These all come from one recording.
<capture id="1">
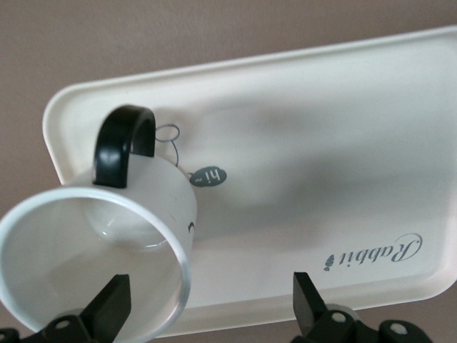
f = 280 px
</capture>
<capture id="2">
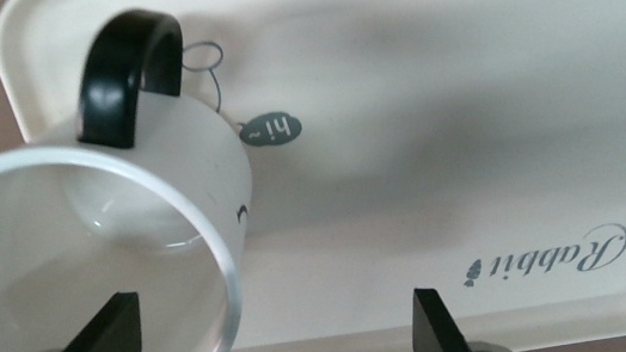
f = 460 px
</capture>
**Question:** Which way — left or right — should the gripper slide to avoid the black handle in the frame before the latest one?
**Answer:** right

